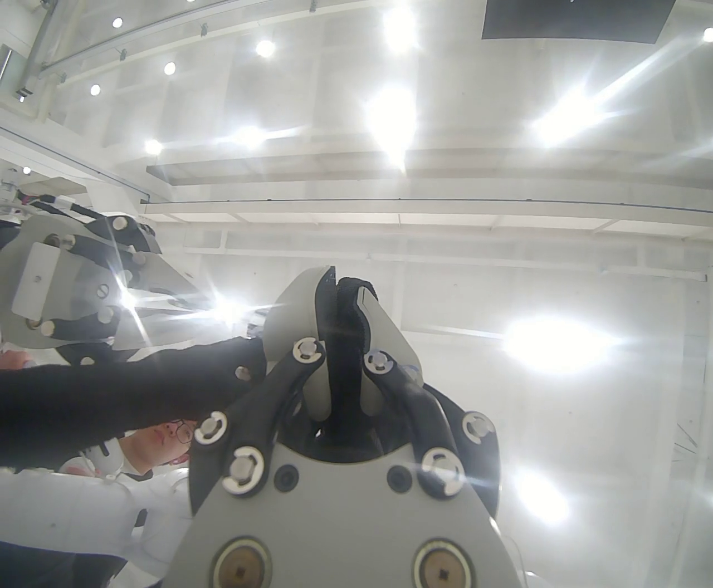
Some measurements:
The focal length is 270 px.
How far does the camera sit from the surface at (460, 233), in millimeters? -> 4818 mm
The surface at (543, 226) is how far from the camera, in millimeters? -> 4147 mm
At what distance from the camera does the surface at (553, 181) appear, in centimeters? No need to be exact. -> 393 cm
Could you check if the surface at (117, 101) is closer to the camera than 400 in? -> yep
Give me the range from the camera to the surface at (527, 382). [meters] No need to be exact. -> 3.48 m
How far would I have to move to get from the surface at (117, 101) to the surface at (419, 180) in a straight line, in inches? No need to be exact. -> 243 in
